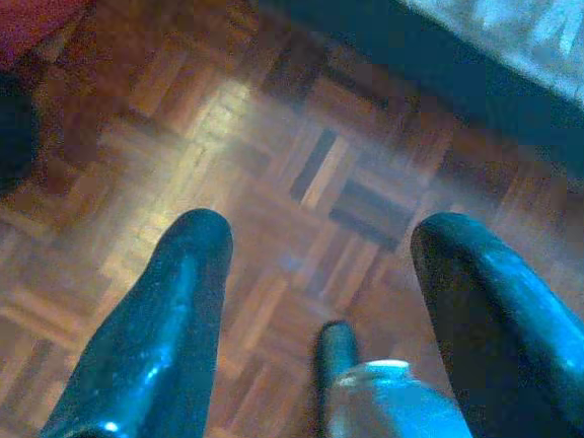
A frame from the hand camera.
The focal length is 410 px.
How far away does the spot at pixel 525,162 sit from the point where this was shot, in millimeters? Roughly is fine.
682 mm

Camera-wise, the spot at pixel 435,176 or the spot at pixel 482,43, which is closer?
The spot at pixel 482,43

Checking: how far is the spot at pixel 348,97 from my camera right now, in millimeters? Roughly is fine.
667 mm

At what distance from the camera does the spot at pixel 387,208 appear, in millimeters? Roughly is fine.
672 mm

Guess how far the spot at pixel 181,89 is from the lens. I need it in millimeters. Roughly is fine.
646 mm

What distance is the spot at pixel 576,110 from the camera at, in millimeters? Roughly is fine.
486 mm

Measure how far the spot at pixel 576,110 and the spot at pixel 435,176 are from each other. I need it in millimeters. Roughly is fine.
227 mm

